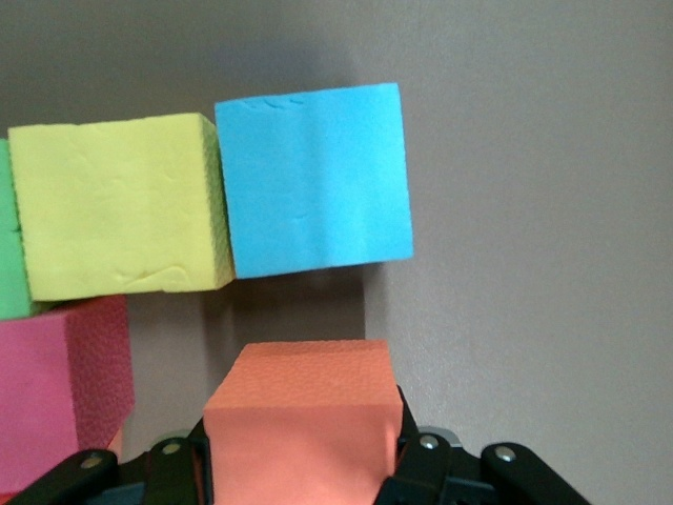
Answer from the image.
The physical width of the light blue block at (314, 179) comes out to 6.1 centimeters.
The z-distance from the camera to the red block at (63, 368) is 13.8 centimeters.
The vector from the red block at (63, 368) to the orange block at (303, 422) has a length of 8.7 centimeters.
